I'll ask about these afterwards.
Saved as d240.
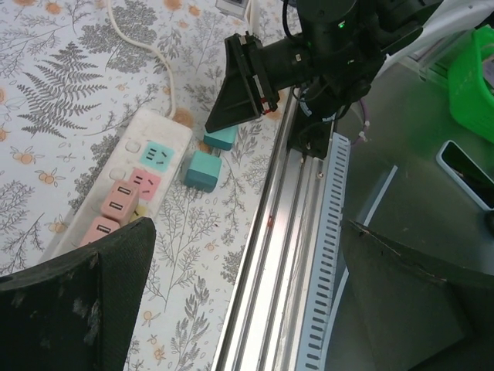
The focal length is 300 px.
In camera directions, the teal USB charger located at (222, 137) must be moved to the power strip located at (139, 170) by 9.7 centimetres left, 4.8 centimetres down and 5.5 centimetres back.
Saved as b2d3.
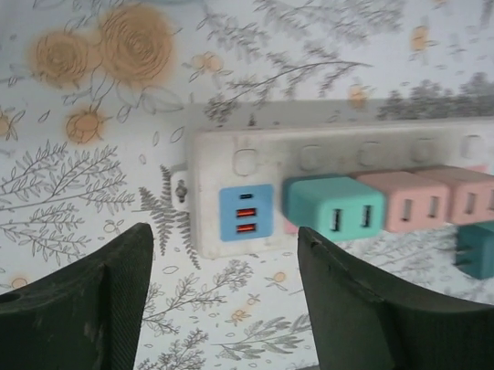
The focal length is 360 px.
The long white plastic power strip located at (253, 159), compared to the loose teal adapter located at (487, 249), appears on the left side in the image.
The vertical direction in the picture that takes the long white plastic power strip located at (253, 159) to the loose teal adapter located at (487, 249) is down.
